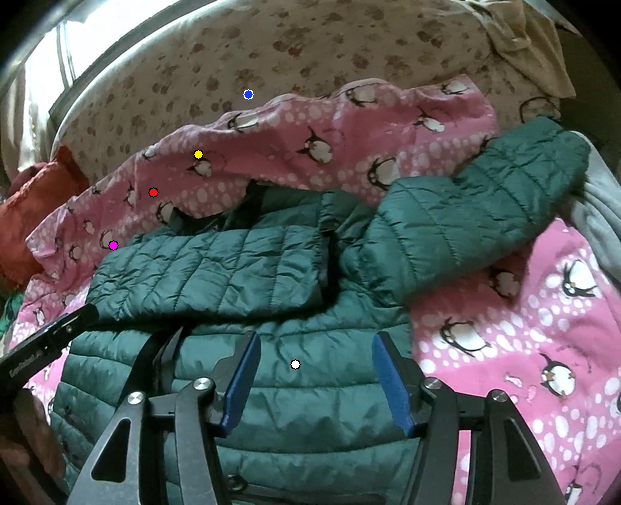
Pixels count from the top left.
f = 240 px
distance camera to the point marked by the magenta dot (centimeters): 37.5
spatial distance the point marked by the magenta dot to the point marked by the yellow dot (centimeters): 28.1
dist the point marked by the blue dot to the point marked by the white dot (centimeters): 39.1
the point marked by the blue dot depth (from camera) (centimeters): 29.8
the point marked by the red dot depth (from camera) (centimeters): 34.6
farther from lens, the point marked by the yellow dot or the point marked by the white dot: point marked by the yellow dot
